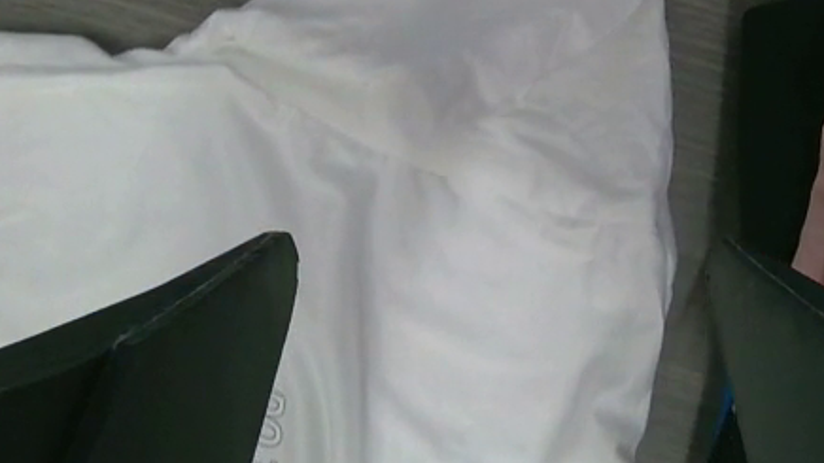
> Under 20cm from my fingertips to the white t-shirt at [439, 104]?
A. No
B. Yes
B.
